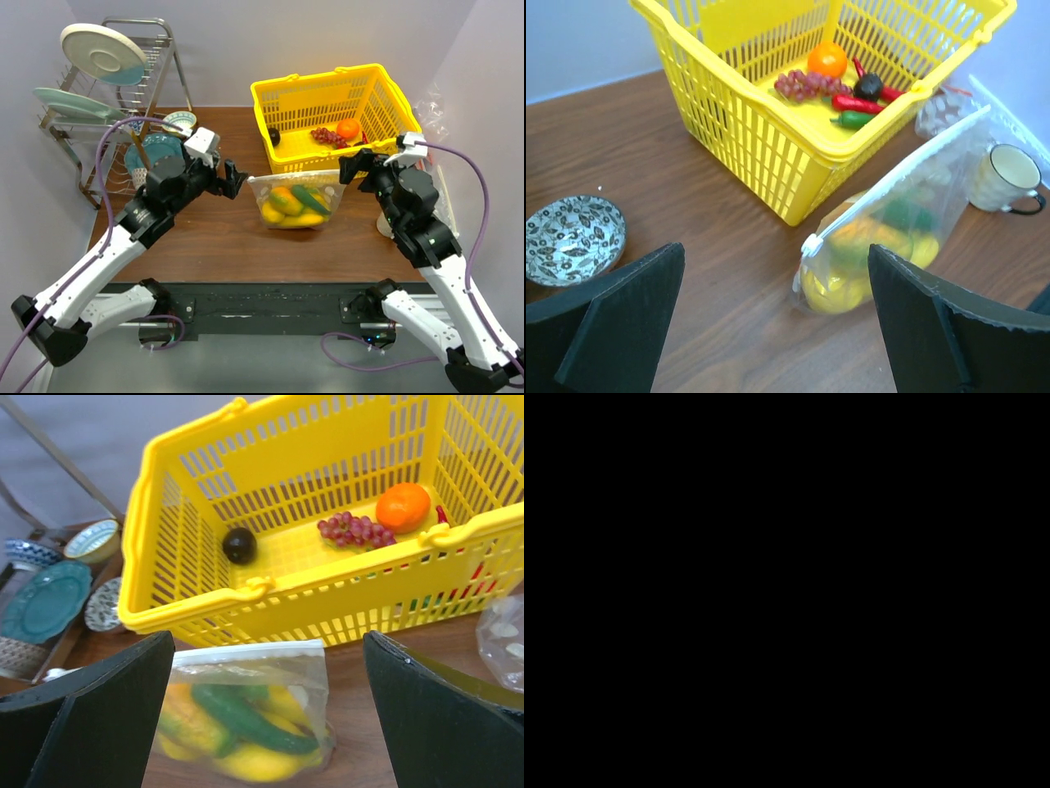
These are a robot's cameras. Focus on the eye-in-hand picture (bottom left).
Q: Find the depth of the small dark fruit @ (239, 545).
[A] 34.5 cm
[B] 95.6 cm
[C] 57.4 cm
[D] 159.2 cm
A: [C] 57.4 cm
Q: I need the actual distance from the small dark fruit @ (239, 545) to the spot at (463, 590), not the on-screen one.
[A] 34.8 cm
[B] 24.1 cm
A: [A] 34.8 cm
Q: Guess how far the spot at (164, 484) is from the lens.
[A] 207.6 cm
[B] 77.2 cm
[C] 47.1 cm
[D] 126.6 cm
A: [C] 47.1 cm
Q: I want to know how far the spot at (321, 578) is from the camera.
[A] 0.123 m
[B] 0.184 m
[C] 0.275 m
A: [C] 0.275 m
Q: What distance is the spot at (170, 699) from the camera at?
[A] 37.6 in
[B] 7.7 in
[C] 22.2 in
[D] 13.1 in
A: [D] 13.1 in
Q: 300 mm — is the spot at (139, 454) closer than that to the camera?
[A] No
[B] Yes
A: [A] No
